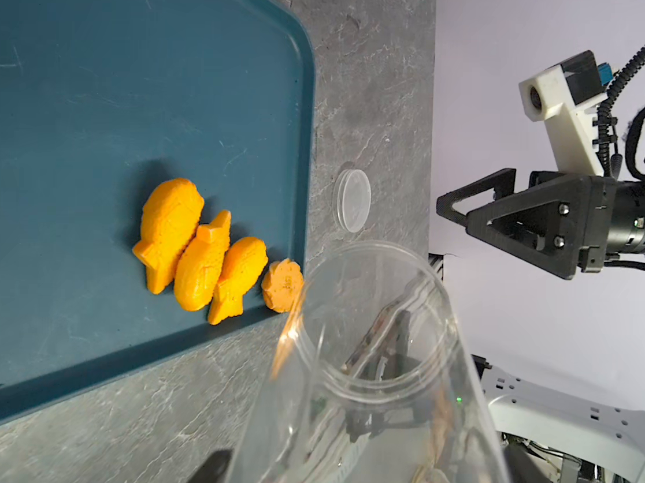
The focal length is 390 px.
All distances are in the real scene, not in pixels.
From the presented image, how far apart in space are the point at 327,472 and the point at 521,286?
76.0 centimetres

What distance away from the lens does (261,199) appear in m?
0.302

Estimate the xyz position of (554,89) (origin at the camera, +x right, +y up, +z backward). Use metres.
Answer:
(0.159, 0.096, -0.254)

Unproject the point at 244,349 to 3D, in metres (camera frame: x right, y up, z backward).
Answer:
(-0.060, -0.081, -0.312)

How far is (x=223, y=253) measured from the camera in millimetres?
259

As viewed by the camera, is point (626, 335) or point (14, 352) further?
point (626, 335)

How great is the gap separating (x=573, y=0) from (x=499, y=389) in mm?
517

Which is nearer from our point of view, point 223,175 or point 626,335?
point 223,175

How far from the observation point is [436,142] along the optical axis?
697mm

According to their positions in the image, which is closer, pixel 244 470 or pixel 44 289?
pixel 244 470

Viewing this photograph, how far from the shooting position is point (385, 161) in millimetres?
490

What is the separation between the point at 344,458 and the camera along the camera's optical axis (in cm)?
6.3

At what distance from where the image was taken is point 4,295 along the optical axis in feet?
0.583

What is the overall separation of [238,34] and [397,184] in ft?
1.031

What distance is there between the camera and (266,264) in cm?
31.6

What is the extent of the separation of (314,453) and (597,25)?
68.4cm

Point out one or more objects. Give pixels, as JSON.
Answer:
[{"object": "clear jar", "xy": [373, 390]}]

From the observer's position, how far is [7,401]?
0.595 feet
